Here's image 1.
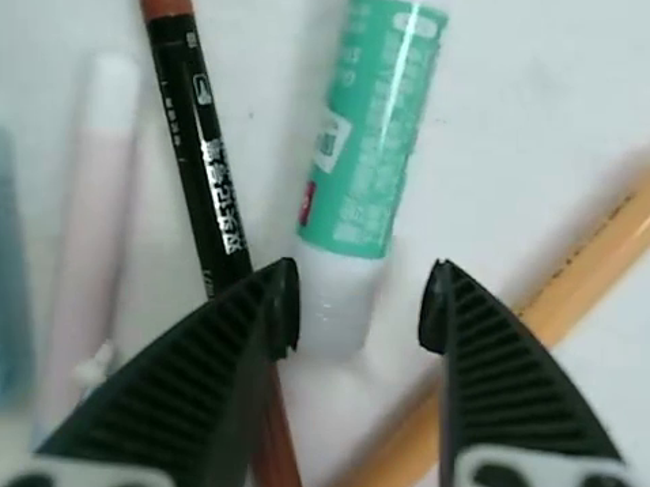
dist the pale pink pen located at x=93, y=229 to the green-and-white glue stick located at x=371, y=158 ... 0.063 m
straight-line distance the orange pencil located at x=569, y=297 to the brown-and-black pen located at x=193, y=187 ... 0.086 m
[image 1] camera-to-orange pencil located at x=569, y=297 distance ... 0.137 m
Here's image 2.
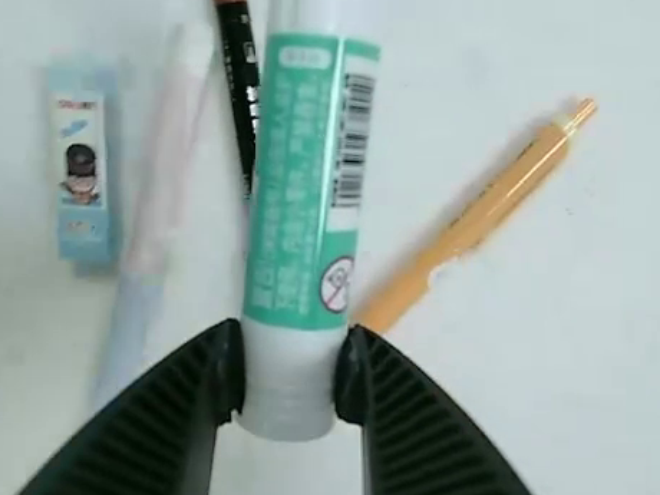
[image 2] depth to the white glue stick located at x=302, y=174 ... 0.123 m
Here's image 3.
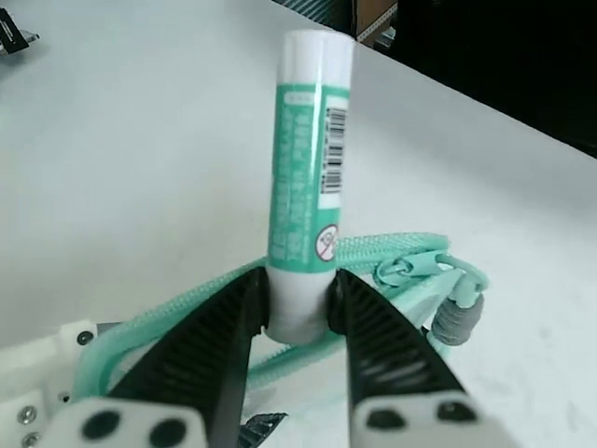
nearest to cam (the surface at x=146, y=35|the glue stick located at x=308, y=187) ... the glue stick located at x=308, y=187
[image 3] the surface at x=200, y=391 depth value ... 0.084 m
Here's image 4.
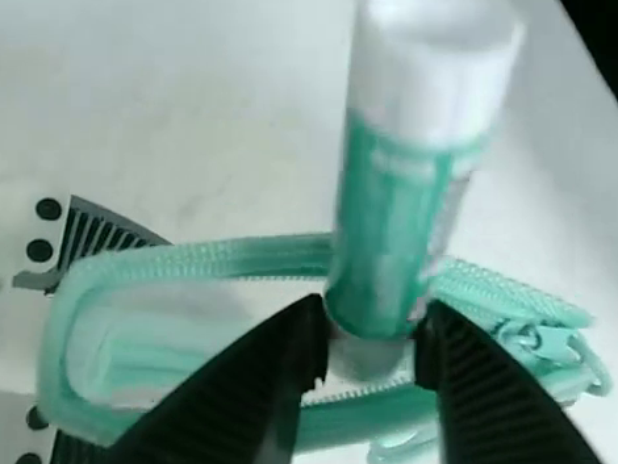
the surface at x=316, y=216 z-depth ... 0.293 m
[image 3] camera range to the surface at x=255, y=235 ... 0.358 m
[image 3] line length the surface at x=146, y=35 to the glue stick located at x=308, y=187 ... 0.423 m
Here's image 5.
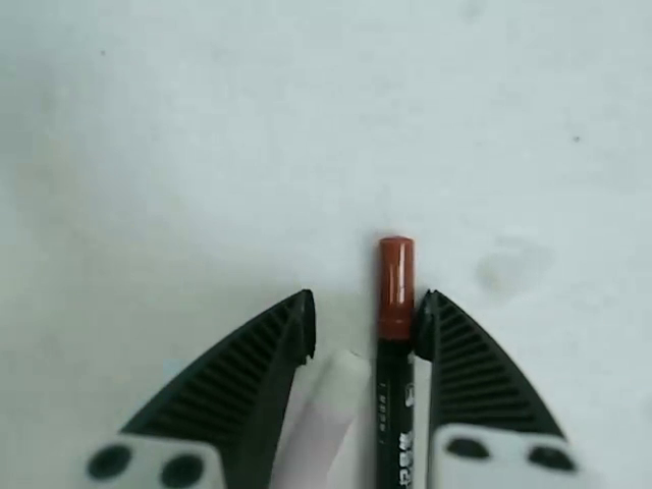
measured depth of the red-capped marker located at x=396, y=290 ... 0.124 m
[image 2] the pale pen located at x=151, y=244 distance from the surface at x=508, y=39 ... 0.129 m
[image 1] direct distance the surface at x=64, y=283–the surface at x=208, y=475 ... 0.071 m
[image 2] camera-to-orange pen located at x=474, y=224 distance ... 0.211 m
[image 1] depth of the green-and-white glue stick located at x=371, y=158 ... 0.125 m
